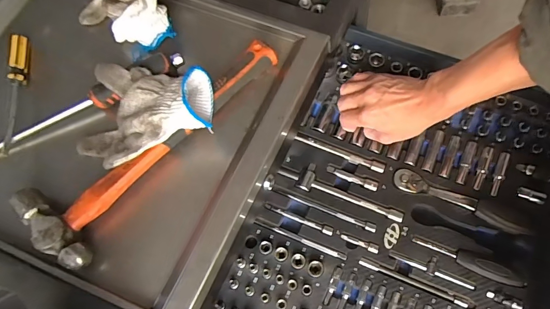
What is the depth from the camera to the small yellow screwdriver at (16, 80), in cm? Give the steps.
Edge pixels: (15, 34), (7, 155)
Physical size across the line of sight ≈ 14.7 cm
Apparent size = √((15 - 7)² + (155 - 34)²) = 121 px
Focal length ≈ 370 px
Depth = focal length · physical size / apparent size = 370 · 14.7 / 121 = 45.0 cm
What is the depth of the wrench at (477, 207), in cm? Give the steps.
Edge pixels: (393, 174), (530, 228)
Physical size across the line of sight ≈ 19.9 cm
Apparent size = √((530 - 393)² + (228 - 174)²) = 147 px
Depth = focal length · physical size / apparent size = 370 · 19.9 / 147 = 50.1 cm
